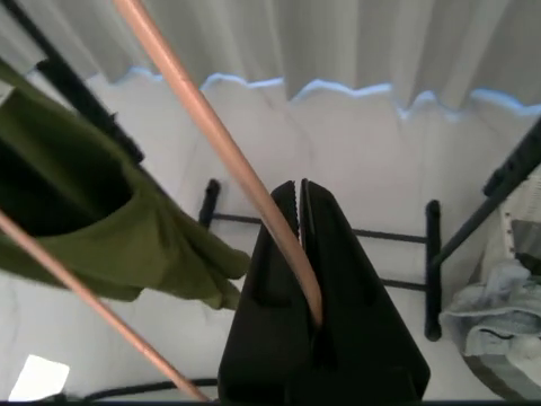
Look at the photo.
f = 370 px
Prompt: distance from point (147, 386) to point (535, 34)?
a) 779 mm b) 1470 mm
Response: b

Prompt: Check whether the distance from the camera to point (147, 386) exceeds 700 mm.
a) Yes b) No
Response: a

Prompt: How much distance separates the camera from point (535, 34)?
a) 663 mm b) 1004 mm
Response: b

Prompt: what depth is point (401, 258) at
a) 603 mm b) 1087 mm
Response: b

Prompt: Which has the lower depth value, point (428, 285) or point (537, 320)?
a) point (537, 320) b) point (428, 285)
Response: a

